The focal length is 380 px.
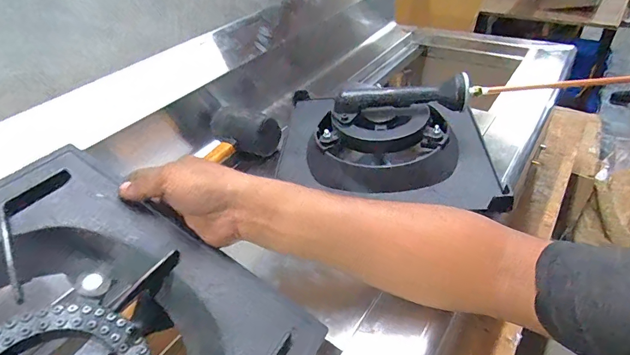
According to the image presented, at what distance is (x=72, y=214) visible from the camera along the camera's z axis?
343 mm

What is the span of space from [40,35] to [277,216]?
39.73 inches

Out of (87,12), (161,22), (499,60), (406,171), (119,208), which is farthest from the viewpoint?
(161,22)

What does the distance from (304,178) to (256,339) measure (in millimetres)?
243

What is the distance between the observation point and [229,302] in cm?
33.4

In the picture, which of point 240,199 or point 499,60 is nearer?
point 240,199

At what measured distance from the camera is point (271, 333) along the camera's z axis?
32.6 centimetres

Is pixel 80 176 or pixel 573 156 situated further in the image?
pixel 573 156

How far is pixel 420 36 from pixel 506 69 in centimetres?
22.4

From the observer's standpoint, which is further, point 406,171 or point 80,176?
point 406,171

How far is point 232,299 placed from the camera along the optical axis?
0.34m

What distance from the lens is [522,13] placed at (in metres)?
1.97

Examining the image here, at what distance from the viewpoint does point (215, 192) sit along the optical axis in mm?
327

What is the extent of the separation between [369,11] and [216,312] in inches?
37.48

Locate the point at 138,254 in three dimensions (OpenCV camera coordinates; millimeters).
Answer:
(-151, 68, 346)

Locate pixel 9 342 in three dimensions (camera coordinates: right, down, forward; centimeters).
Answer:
(-22.6, 12.5, 30.5)

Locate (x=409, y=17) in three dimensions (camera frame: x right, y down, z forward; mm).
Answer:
(347, -570, 1358)

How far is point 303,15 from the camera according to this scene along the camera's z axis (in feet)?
2.31

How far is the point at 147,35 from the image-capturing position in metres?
1.24

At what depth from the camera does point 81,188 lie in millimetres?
359

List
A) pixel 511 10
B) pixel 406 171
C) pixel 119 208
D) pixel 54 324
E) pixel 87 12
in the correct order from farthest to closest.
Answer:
pixel 511 10, pixel 87 12, pixel 406 171, pixel 119 208, pixel 54 324

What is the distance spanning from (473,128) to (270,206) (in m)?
0.37

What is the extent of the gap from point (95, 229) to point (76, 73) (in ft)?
3.06
